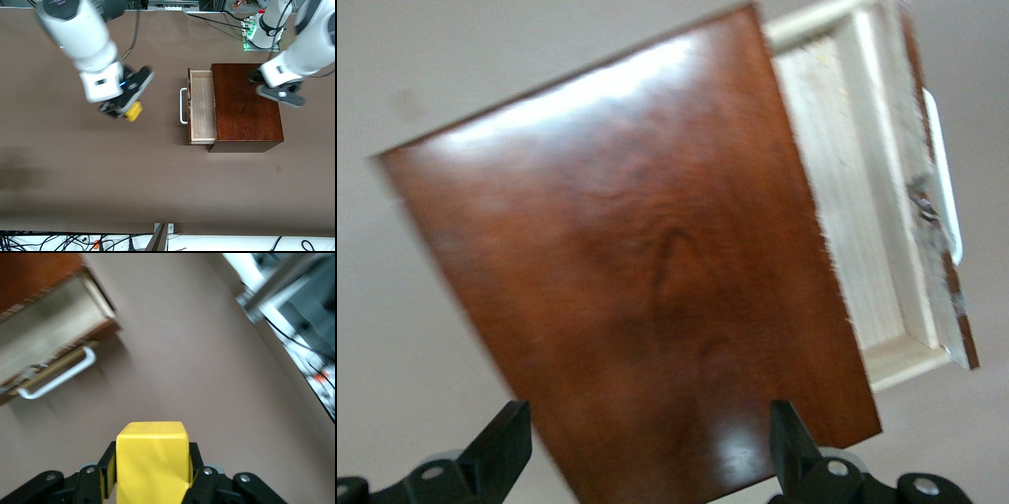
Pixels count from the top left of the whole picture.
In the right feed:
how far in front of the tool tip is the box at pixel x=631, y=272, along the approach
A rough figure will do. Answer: 0.12 m
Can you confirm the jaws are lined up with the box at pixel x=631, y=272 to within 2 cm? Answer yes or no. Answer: no
